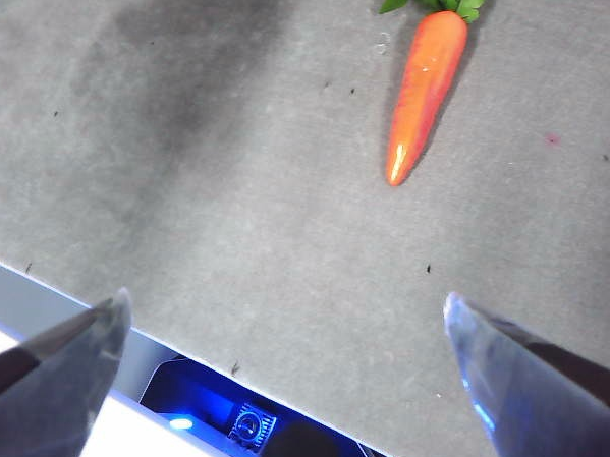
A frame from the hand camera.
<question>The carrot at pixel 422,91 within 40 centimeters of the fingers' ends?
A. No
B. Yes</question>
<answer>B.</answer>
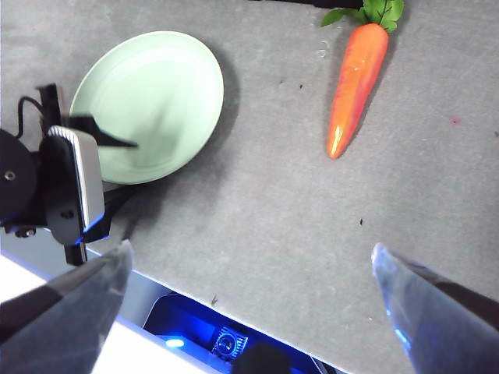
<question>The carrot at pixel 355,86 within 60 centimeters of the fingers' ends?
A. Yes
B. No</question>
<answer>A.</answer>
